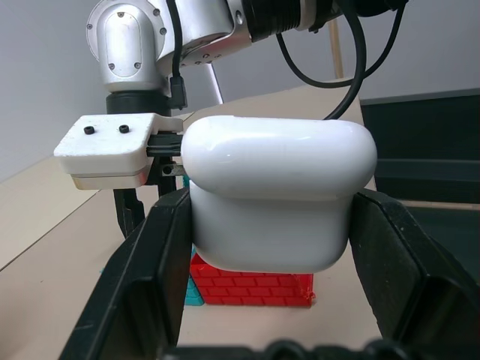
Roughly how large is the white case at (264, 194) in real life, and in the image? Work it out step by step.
Actual size ≈ 4.7 cm
Edge pixels: (189, 191), (351, 198)
Size in the image = √((351 − 189)² + (198 − 191)²) = 162 px
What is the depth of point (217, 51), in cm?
24.1
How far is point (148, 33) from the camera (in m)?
0.21
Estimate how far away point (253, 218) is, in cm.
8.4
